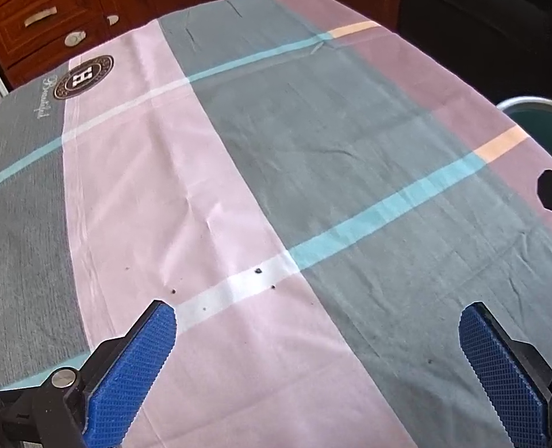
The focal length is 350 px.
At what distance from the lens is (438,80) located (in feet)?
0.899

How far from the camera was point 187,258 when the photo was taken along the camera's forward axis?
0.664 ft

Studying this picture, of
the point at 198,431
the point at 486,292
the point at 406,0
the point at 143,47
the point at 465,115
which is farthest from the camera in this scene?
the point at 406,0

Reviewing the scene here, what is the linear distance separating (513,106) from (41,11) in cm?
127.7

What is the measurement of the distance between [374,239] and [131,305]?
14.6 cm

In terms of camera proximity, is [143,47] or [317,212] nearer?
[317,212]

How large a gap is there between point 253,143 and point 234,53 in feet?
0.450

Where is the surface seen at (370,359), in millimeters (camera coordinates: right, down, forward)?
(45, 67, 161)

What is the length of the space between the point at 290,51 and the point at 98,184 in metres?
0.215

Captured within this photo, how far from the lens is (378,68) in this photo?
0.952ft

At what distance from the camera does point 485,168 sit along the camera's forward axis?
0.713 ft

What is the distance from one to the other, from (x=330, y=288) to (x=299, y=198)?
0.062 meters

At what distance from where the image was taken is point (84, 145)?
0.271 m

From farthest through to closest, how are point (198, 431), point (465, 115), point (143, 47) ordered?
point (143, 47) > point (465, 115) > point (198, 431)

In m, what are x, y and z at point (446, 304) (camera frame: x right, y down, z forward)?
(0.090, 0.044, 0.170)

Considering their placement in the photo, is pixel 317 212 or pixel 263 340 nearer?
pixel 263 340

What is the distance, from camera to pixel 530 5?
49.9 cm

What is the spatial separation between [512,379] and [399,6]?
112.1 cm

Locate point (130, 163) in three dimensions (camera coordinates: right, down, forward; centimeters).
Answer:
(-11.2, -4.4, 25.1)

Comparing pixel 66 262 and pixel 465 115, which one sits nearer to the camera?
pixel 66 262

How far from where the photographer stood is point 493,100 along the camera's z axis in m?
0.759

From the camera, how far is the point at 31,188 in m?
0.251

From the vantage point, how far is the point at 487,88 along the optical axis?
29.83 inches
